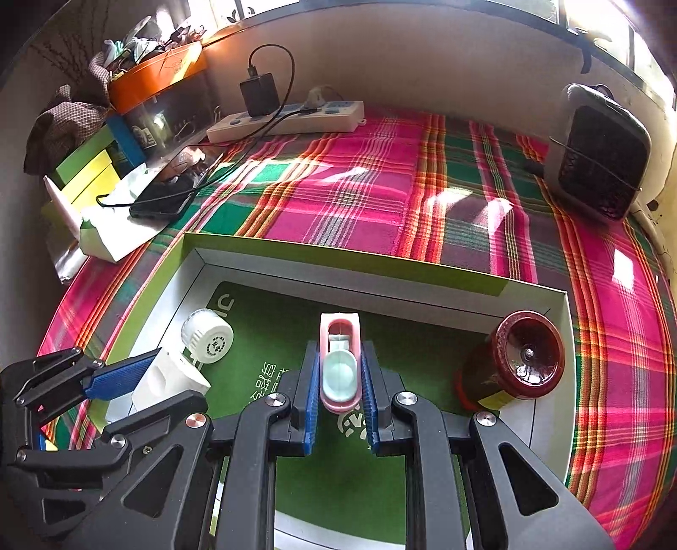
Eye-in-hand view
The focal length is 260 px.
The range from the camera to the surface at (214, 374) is 13.5 cm.
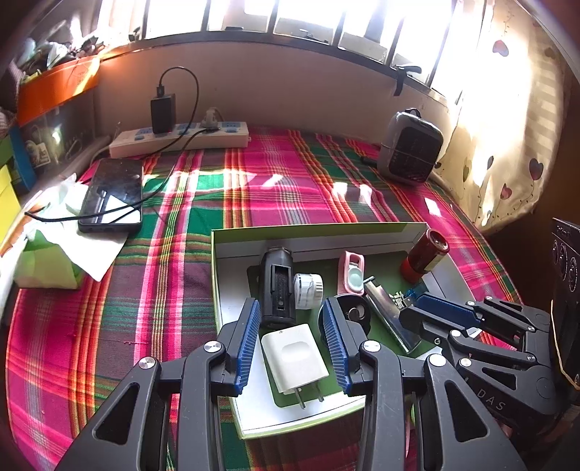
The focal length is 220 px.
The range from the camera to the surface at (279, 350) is 12.9 cm.
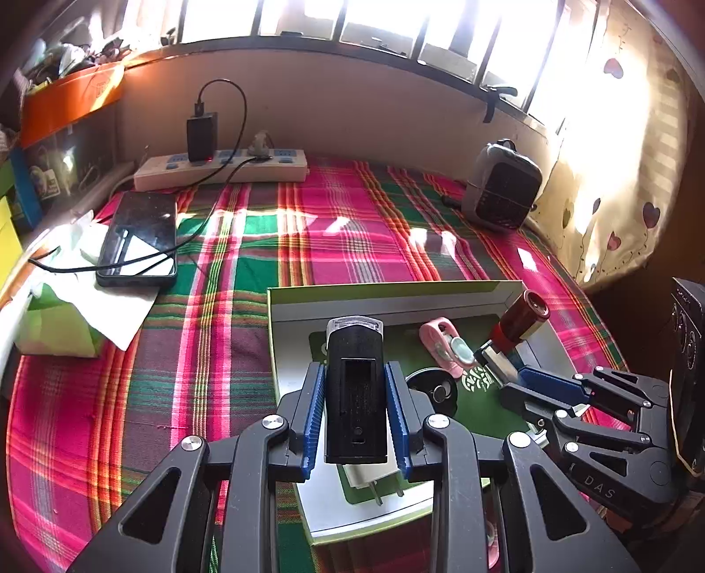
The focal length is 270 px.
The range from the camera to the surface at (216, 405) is 14.3 cm.
